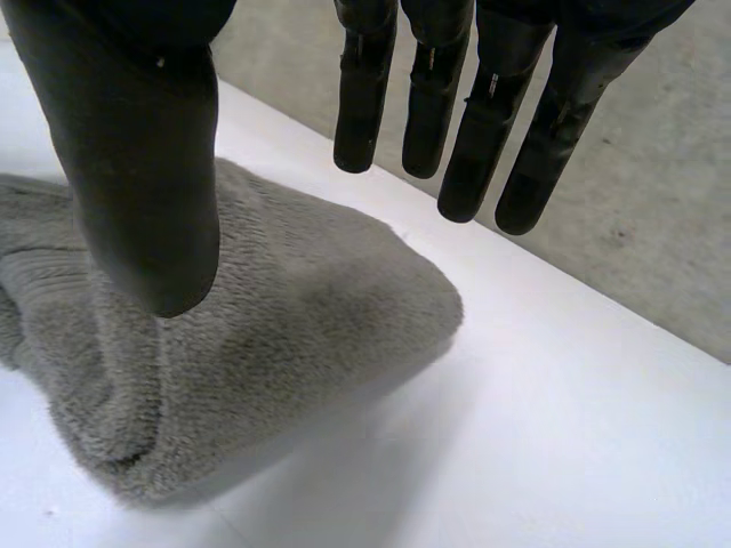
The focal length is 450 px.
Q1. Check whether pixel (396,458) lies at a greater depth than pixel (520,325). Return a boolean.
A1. false

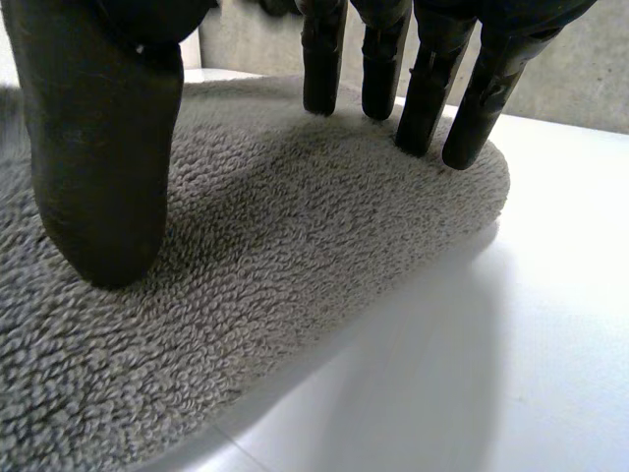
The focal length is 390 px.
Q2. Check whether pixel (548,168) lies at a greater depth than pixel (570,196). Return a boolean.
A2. true

